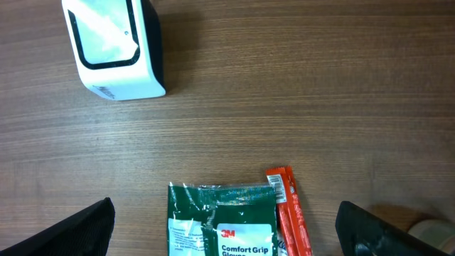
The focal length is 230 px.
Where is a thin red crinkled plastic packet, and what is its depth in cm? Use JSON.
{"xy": [280, 175], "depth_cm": 27.0}
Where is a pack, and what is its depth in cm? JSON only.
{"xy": [222, 216], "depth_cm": 26.0}
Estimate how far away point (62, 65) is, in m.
0.34
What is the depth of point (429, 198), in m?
0.26
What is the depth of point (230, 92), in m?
0.30
